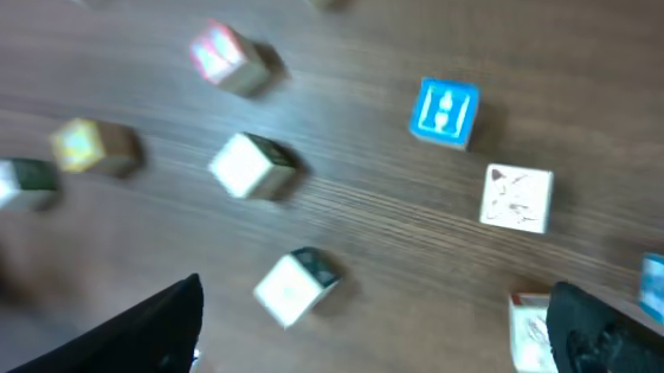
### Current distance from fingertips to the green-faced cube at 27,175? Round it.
0.33 m.

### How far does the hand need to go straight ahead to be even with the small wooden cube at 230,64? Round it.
0.17 m.

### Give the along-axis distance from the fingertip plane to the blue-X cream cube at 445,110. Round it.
0.12 m.

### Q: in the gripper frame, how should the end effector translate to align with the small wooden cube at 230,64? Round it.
0.09 m to the left / 0.03 m up.

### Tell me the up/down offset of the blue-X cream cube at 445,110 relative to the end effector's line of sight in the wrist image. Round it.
0.01 m up.

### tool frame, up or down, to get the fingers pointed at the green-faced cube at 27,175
Down.

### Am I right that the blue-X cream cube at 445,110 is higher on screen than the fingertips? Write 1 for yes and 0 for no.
1.

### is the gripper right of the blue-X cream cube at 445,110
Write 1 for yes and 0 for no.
0

